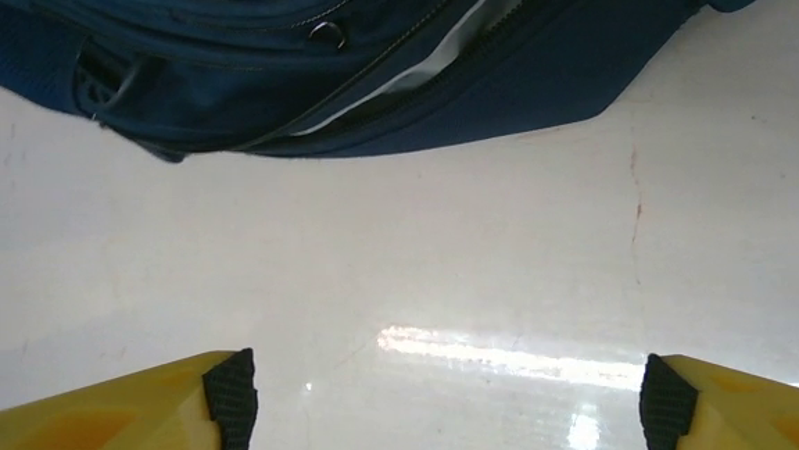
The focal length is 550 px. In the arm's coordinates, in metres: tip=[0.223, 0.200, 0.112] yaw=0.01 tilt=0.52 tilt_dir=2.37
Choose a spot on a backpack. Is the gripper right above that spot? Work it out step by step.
Backpack: at (267, 4)
Going straight down, the gripper lands at: (557, 259)
Gap right in the image ≈ -0.065 m
Gap up in the image ≈ 0.076 m
Image right, in the arm's axes = (cos(yaw), sin(yaw)) = (cos(0.01), sin(0.01)) = (1.000, 0.010)
Image up, in the arm's axes = (-sin(yaw), cos(yaw)) = (-0.010, 1.000)
Move = gap right · image right + gap up · image up = -0.065 · (1.000, 0.010) + 0.076 · (-0.010, 1.000) = (-0.066, 0.075) m
Target = tip + move = (0.223, 0.200) + (-0.066, 0.075) = (0.157, 0.275) m
Length of the move = √((-0.066)² + 0.075²) = 0.100 m
Lined up (within 0.02 m)? 0.100 ≥ 0.02, so no
